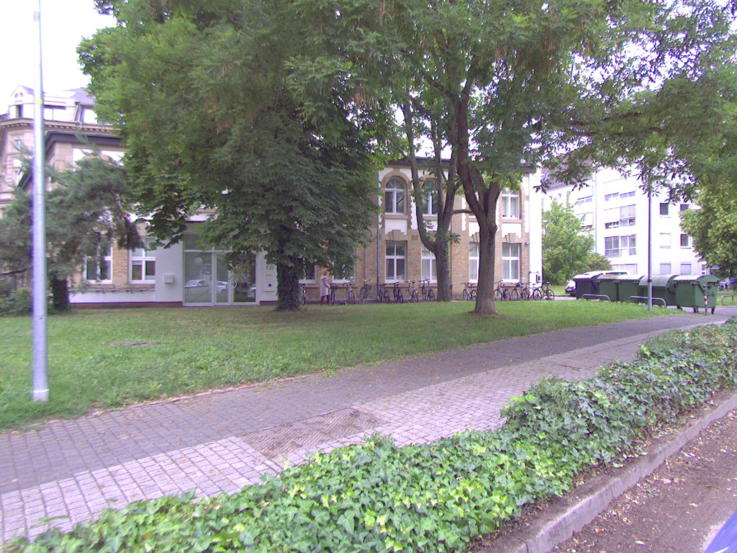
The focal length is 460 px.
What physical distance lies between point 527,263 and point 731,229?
1582 cm

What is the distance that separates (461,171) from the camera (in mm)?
10392

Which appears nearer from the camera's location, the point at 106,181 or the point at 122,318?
the point at 122,318

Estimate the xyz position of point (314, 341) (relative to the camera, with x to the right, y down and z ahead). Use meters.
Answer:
(-1.02, 1.18, 8.80)

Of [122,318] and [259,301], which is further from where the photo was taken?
[259,301]

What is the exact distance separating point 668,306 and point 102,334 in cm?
1909

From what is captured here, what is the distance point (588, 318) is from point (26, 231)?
58.7 feet

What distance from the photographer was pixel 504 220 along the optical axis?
87.9 ft

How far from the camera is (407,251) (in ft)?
84.1

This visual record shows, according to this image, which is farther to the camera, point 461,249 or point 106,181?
point 461,249

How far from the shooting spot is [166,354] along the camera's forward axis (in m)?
7.83

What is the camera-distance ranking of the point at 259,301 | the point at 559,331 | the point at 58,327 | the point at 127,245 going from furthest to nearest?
the point at 259,301 > the point at 127,245 > the point at 58,327 > the point at 559,331

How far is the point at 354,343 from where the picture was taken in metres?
8.13

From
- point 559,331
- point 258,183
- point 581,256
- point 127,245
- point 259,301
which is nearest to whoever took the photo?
point 559,331

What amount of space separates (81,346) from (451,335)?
7162mm

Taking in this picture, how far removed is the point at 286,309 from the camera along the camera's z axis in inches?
656

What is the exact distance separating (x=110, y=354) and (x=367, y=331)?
4.81 m

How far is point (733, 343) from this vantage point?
5.46 metres

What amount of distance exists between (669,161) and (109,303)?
848 inches

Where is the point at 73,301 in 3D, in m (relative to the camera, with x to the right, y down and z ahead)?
(-12.68, 1.04, 20.52)

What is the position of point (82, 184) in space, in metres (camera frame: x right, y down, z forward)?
(-9.12, -2.84, 15.17)

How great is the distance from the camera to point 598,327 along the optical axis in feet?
35.4

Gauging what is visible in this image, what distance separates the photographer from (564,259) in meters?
40.8
